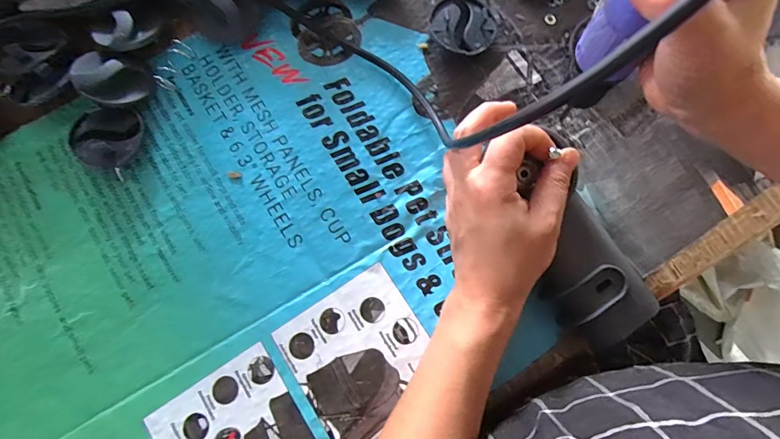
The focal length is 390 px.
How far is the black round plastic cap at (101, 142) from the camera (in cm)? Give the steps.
Opposite edges: (68, 138), (143, 138)
Physical size ~ 6.1 cm
Size in the image = 143 - 68 = 75 px
Distance = focal length * physical size / size in the image = 390 * 6.1 / 75 = 31.7 cm
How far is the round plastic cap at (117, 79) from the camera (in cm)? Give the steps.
Opposite edges: (68, 72), (155, 89)
Physical size ~ 7.3 cm
Size in the image = sqrt((155 - 68)**2 + (89 - 72)**2) = 89 px
Distance = focal length * physical size / size in the image = 390 * 7.3 / 89 = 32.0 cm
